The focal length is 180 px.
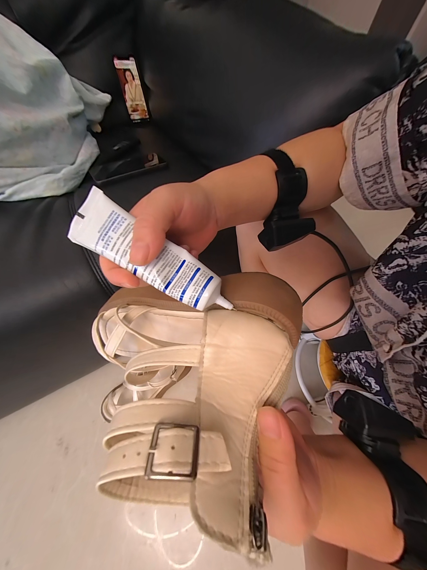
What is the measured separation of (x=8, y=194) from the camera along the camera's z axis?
32.9 cm

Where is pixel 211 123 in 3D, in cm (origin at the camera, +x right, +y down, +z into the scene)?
(-0.3, -33.8, 38.1)

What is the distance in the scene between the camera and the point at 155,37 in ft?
1.612

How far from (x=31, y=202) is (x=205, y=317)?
1.442 feet

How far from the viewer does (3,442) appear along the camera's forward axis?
47.2 centimetres

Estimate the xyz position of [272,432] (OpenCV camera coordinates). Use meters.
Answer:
(0.034, 0.085, 0.105)

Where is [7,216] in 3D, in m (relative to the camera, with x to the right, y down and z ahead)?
(-0.375, -0.124, 0.330)

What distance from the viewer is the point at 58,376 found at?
1.591ft

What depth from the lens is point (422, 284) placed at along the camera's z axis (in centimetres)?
20.2

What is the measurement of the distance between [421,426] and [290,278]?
0.227 metres

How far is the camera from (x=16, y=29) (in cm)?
40.4

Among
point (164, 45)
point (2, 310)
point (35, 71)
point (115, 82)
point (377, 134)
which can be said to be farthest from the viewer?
point (115, 82)

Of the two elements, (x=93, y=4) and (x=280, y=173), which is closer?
(x=280, y=173)

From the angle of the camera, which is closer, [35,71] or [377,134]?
[377,134]

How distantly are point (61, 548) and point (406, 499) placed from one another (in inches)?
25.38

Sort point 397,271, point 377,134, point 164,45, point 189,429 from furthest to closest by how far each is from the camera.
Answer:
point 164,45 → point 397,271 → point 377,134 → point 189,429

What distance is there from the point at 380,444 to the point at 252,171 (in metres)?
0.291

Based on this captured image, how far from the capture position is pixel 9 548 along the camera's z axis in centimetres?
37.6

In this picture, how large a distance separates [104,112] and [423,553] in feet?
3.019

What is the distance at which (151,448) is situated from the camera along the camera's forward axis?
3.22 inches

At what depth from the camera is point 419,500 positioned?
0.454 ft

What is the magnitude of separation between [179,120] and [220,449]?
621 mm

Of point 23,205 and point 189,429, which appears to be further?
point 23,205
